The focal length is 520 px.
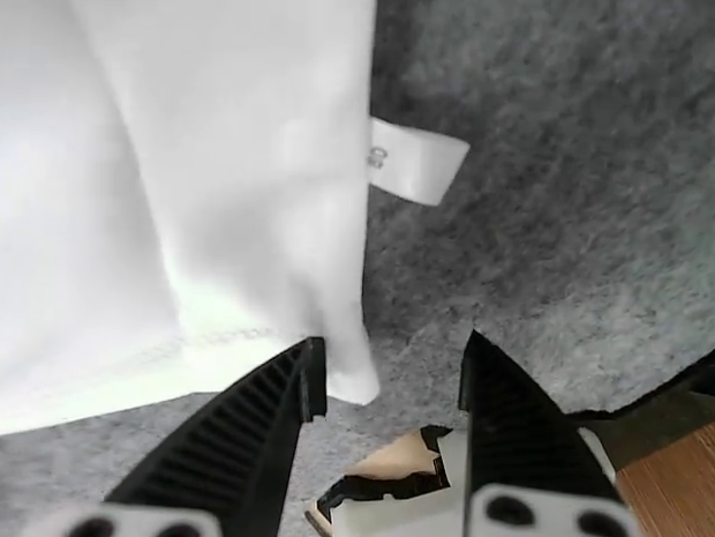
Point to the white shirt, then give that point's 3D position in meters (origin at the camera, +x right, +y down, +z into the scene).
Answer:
(201, 168), at (-0.031, -0.020, 0.103)

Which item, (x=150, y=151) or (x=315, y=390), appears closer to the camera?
(x=150, y=151)

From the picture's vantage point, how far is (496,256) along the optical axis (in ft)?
0.425

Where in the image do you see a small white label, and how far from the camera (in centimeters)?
[414, 161], 10.6 centimeters

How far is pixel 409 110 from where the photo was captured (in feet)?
0.334

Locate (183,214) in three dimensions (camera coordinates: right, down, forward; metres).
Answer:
(-0.036, -0.011, 0.109)

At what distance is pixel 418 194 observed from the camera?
111 millimetres

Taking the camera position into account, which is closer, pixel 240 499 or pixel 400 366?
pixel 240 499

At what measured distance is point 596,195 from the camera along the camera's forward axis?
0.121m

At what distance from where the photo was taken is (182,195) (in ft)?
0.351

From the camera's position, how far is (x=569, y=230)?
0.127 meters

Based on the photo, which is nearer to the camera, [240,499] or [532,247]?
[240,499]

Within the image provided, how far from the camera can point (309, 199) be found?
11.0 cm

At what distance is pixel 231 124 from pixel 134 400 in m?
0.087

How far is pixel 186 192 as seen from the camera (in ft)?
0.348

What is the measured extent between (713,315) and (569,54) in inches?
3.95

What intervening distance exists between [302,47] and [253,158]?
0.023 metres

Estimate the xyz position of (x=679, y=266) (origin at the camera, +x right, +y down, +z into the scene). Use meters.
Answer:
(0.085, -0.001, 0.139)

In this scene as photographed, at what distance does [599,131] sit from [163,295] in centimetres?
10.3
